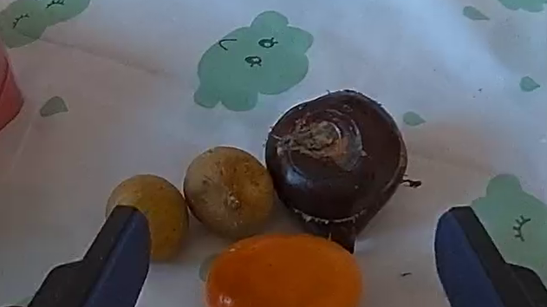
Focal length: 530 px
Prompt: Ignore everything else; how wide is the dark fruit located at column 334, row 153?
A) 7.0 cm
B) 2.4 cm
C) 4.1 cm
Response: C)

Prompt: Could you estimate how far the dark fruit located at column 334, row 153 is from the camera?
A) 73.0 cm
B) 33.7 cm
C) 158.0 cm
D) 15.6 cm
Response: D)

